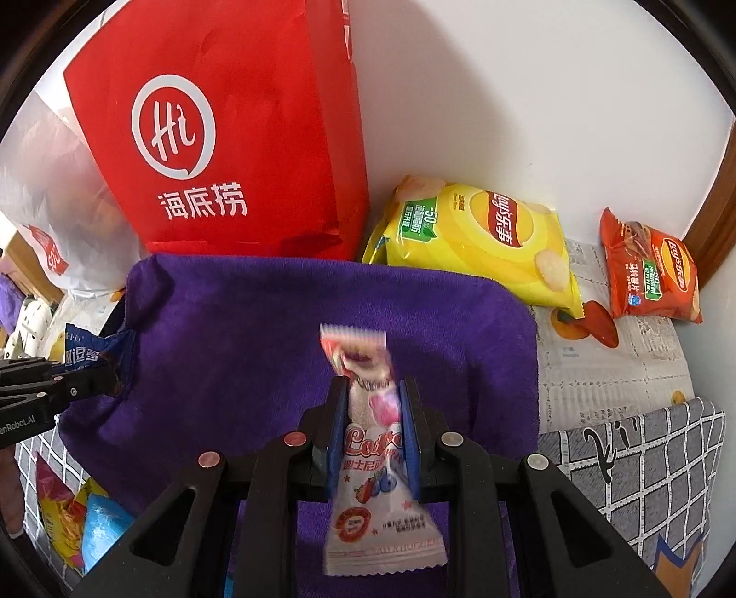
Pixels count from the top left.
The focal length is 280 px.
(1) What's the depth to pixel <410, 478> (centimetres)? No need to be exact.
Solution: 8 centimetres
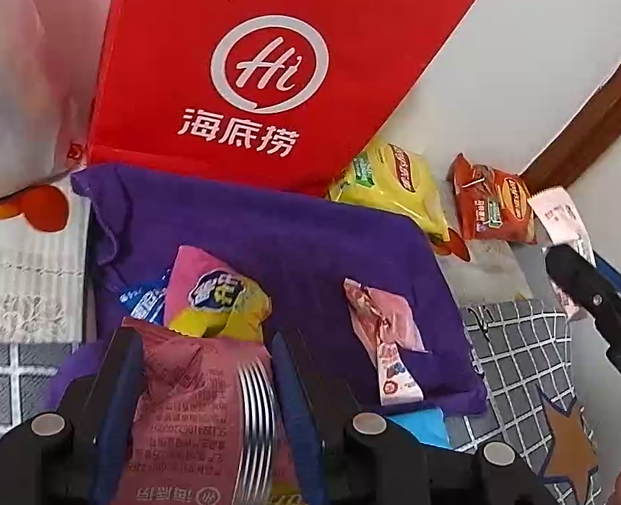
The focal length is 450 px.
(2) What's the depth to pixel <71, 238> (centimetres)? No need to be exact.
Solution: 30 centimetres
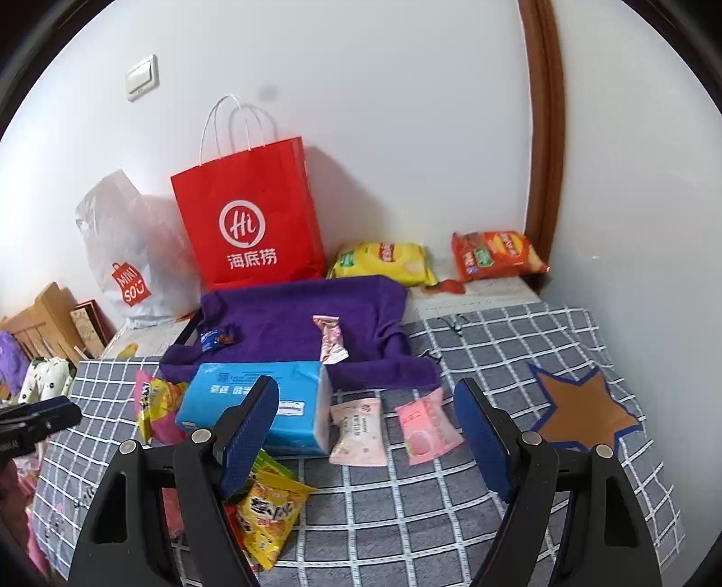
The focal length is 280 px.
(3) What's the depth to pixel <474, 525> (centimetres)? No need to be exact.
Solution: 16 centimetres
